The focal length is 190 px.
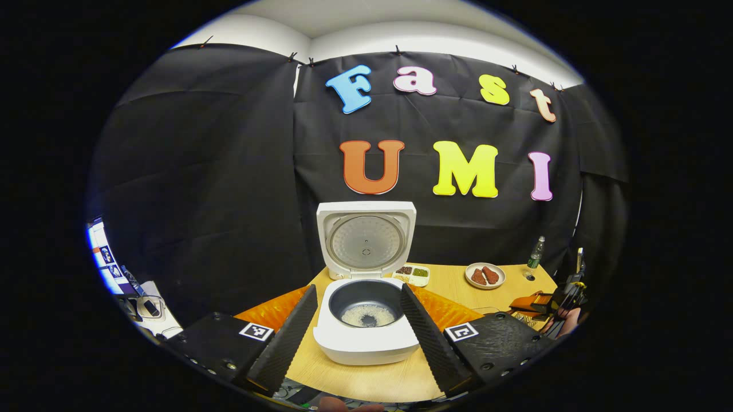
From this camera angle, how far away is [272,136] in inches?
28.97

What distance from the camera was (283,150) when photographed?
2.637 ft

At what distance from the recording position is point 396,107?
76.2 cm

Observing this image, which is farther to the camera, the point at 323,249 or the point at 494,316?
the point at 323,249

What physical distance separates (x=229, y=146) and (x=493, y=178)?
120.9 centimetres

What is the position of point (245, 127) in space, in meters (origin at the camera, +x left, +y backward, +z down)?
(0.541, -0.606, -0.416)

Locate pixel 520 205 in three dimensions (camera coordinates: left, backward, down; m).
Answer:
(-0.784, -0.677, -0.022)

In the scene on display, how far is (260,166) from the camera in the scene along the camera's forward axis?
2.362ft

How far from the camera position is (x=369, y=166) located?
864 mm

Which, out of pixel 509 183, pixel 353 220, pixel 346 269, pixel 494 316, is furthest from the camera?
pixel 509 183

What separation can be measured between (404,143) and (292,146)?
586mm

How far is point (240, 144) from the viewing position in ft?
2.003

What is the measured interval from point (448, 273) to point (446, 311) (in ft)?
2.284

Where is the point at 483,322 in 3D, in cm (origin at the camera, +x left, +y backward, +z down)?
(-6.2, -6.3, 6.8)

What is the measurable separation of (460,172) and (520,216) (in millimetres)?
429

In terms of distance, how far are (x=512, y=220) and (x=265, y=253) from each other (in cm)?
126.0

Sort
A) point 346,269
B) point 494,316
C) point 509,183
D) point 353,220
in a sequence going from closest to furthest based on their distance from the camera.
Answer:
point 494,316 → point 353,220 → point 346,269 → point 509,183

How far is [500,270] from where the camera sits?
591 millimetres

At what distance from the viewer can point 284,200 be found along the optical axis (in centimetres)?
85.3

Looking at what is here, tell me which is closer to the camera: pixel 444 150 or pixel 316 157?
pixel 444 150

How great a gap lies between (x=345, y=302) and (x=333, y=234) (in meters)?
0.228

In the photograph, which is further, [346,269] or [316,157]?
[316,157]

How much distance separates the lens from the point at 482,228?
2.508 ft
